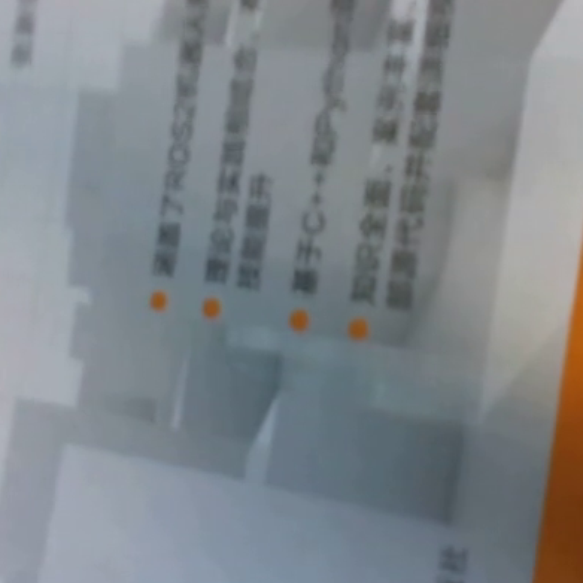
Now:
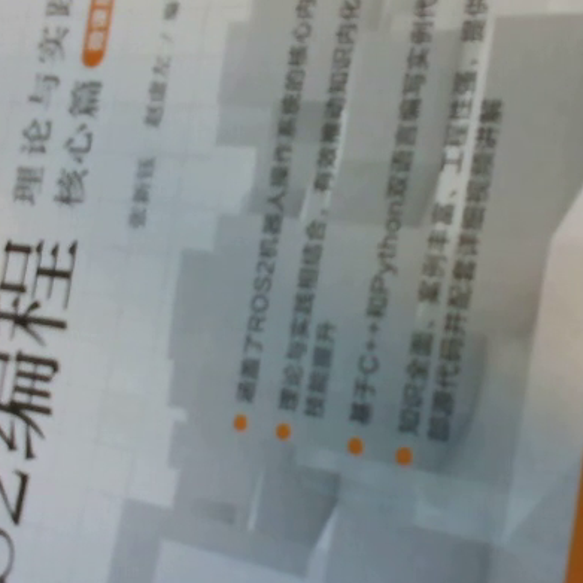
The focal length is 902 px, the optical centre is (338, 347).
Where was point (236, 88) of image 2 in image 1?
out of view
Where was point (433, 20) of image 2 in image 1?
out of view
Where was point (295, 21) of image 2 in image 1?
out of view
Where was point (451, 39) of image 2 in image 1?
out of view
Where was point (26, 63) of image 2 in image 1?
out of view
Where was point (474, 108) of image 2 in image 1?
out of view
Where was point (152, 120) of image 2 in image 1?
out of view
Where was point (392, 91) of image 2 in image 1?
out of view
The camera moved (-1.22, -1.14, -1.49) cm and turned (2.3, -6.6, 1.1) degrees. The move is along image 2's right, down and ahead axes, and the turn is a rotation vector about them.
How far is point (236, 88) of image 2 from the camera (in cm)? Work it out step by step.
Match in image 1: out of view, so can't triangulate
Depth ≈ 15.0 cm
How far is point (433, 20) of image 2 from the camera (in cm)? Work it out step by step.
Match in image 1: out of view, so can't triangulate
Depth ≈ 13.6 cm
